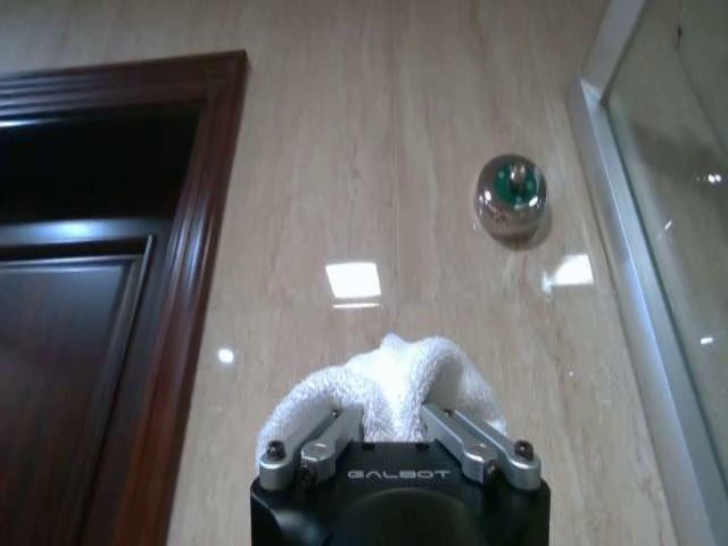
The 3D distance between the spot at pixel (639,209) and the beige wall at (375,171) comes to 28 cm.
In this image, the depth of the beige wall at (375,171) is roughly 46 cm.
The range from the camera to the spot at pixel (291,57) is 55 cm.
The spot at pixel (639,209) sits 36 cm from the camera.
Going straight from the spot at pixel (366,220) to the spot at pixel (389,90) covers 16 cm.
